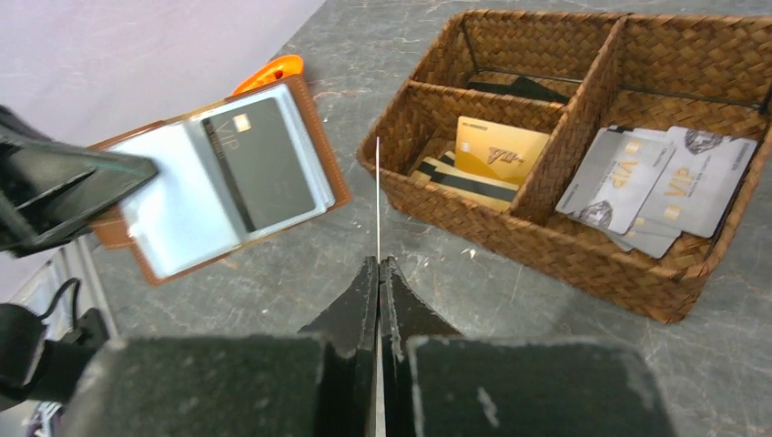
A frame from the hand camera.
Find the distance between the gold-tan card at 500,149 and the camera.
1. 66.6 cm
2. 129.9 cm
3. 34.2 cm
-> 3. 34.2 cm
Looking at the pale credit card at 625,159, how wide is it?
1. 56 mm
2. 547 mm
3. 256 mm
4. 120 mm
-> 1. 56 mm
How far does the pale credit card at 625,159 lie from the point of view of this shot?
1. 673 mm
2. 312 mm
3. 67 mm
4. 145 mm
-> 2. 312 mm
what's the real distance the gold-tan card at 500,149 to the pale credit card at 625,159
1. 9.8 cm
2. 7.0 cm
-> 1. 9.8 cm
